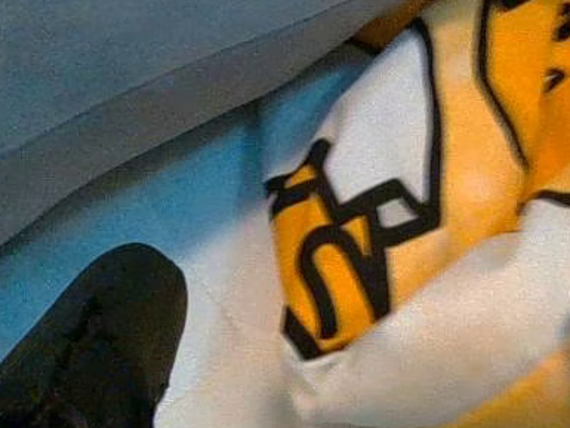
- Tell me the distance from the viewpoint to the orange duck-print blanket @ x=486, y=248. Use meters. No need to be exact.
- 0.14 meters
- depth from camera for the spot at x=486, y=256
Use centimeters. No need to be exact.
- 14 centimeters
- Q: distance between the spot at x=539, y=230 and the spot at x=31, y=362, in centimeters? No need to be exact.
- 11 centimeters
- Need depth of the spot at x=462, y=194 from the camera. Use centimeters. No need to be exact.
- 17 centimeters
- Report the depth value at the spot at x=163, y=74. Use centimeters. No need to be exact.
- 14 centimeters
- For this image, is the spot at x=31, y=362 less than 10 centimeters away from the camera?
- yes
